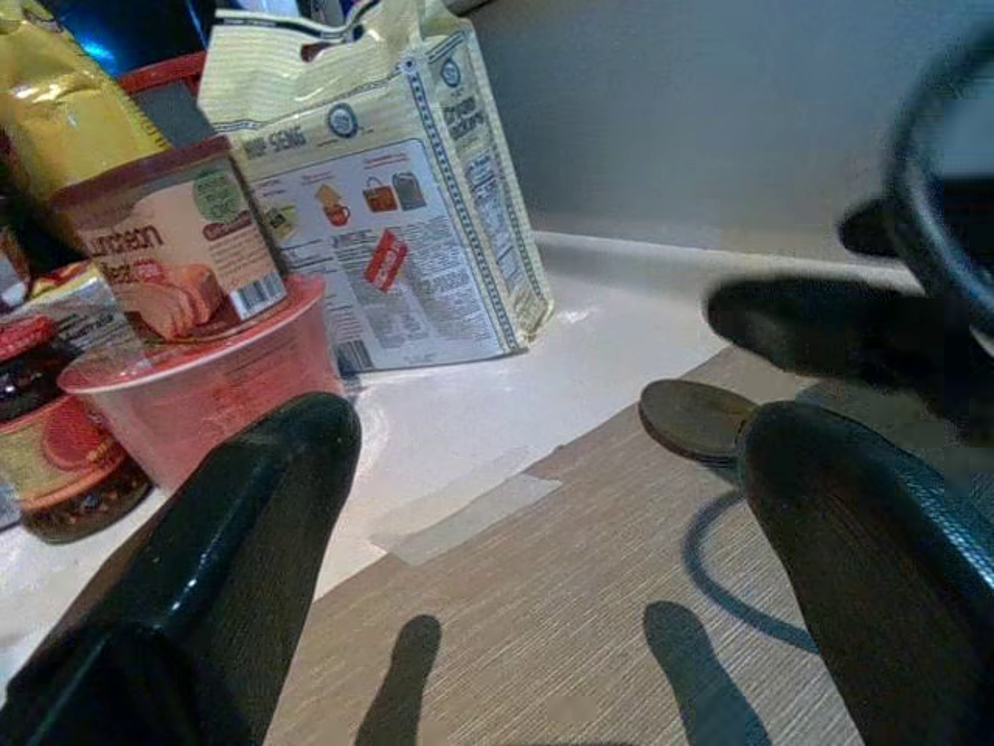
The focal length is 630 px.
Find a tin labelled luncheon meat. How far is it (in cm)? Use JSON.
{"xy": [166, 226], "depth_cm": 25.8}
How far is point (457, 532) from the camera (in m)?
0.25
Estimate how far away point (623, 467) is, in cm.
26.0
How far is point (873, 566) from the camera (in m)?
0.07
